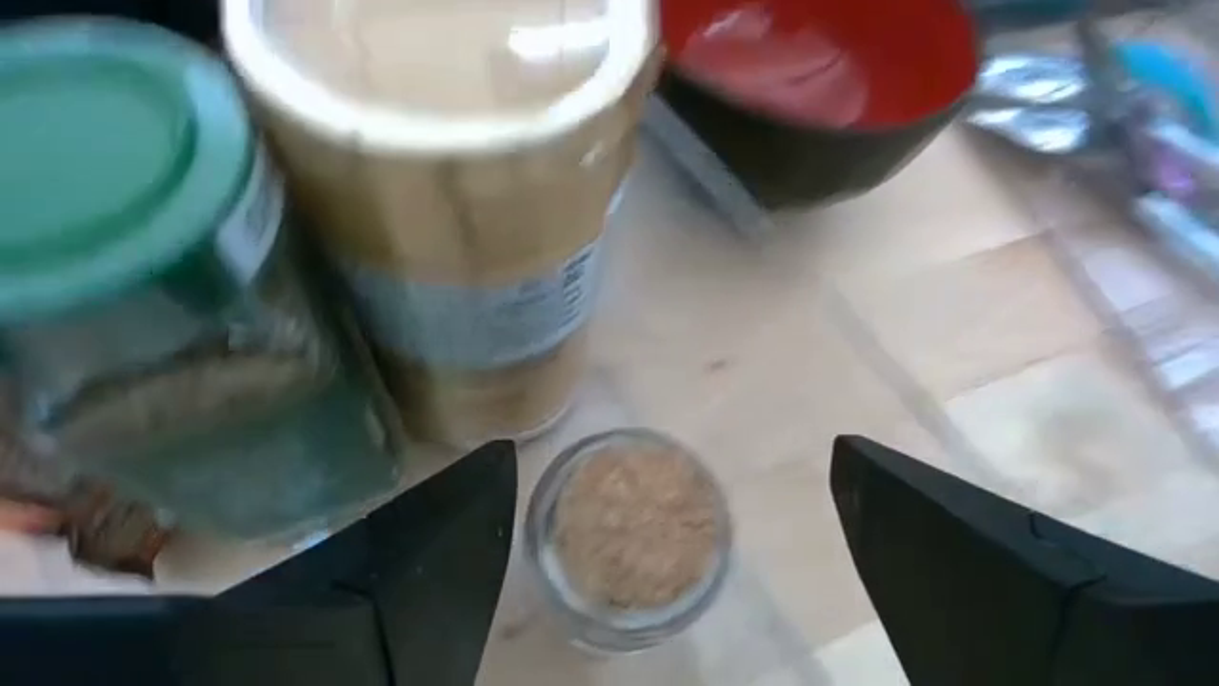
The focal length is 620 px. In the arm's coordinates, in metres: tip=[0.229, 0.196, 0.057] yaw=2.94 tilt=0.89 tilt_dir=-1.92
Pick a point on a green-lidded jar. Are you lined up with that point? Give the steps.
Green-lidded jar: at (134, 269)
Where the gripper would land, going straight down: (610, 542)
Offset right in the image ≈ -0.072 m
Offset up in the image ≈ 0.004 m
Image right, in the arm's axes = (cos(yaw), sin(yaw)) = (cos(2.94), sin(2.94)) = (-0.980, 0.200)
Image up, in the arm's axes = (-sin(yaw), cos(yaw)) = (-0.200, -0.980)
Move = offset right × image right + offset up × image up = -0.072 × (-0.980, 0.200) + 0.004 × (-0.200, -0.980) = (0.070, -0.018) m
Goal = tip + move = (0.229, 0.196) + (0.070, -0.018) = (0.299, 0.178) m
Length of the move = √(0.070² + (-0.018)²) = 0.072 m
Lined up (within 0.02 m)? 0.072 ≥ 0.02, so no
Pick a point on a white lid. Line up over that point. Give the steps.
White lid: at (450, 130)
Where the gripper would land, going straight down: (610, 542)
Offset right in the image ≈ -0.039 m
Offset up in the image ≈ 0.023 m
Image right, in the arm's axes = (cos(yaw), sin(yaw)) = (cos(2.94), sin(2.94)) = (-0.980, 0.200)
Image up, in the arm's axes = (-sin(yaw), cos(yaw)) = (-0.200, -0.980)
Move = offset right × image right + offset up × image up = -0.039 × (-0.980, 0.200) + 0.023 × (-0.200, -0.980) = (0.034, -0.030) m
Goal = tip + move = (0.229, 0.196) + (0.034, -0.030) = (0.263, 0.166) m
Length of the move = √(0.034² + (-0.030)²) = 0.045 m
Lined up already (within 0.02 m)? 0.045 ≥ 0.02, so no
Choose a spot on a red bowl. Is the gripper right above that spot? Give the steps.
Red bowl: at (819, 86)
Where the gripper would land, going straight down: (610, 542)
Offset right in the image ≈ 0.063 m
Offset up in the image ≈ 0.145 m
Image right, in the arm's axes = (cos(yaw), sin(yaw)) = (cos(2.94), sin(2.94)) = (-0.980, 0.200)
Image up, in the arm's axes = (-sin(yaw), cos(yaw)) = (-0.200, -0.980)
Move = offset right × image right + offset up × image up = 0.063 × (-0.980, 0.200) + 0.145 × (-0.200, -0.980) = (-0.091, -0.129) m
Goal = tip + move = (0.229, 0.196) + (-0.091, -0.129) = (0.138, 0.067) m
Length of the move = √((-0.091)² + (-0.129)²) = 0.158 m
Lined up (within 0.02 m)? 0.158 ≥ 0.02, so no
